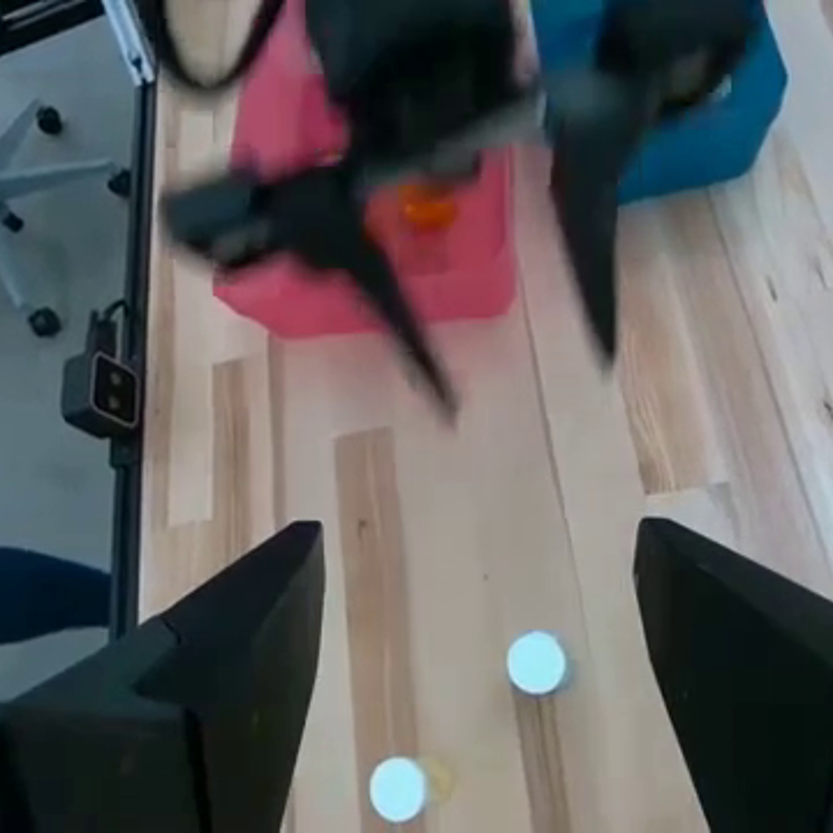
the blue bin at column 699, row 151 forward offset from the gripper tips along the gripper's pointing direction: 0.363 m
the blue bin lateral position vs fingertips: Right 0.162 m
gripper tip distance to the white cap at column 533, row 658: 0.253 m
vertical error from the gripper's centerline to the blue bin, wrist view: Up 0.052 m
